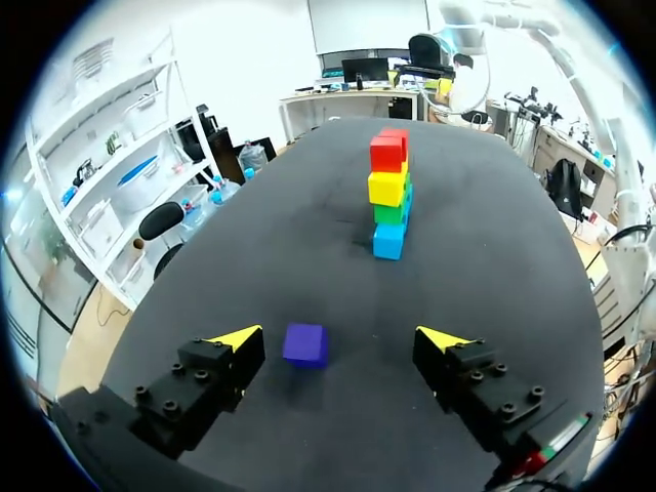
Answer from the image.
Input: Which lies at a shorter distance from the camera: pixel (355, 140) or the purple cube near (304, 345)?
Output: purple cube near (304, 345)
Input: Need depth of pixel (469, 104) from the camera. Answer in cm. Just the number.
Output: 148.1
Input: Which is the far one, pixel (346, 368) or pixel (344, 77)?
Output: pixel (344, 77)
Input: Please tell me the depth of pixel (336, 223) as seen from the camera. Answer in cm. Just the number.
Output: 29.9
Input: what depth is pixel (395, 275) at
Answer in cm. Just the number.
Output: 22.9
Input: What is the true 3D distance from pixel (346, 368) to the purple cube near (304, 345)? Answer in cm. Just the number.
Output: 4.5
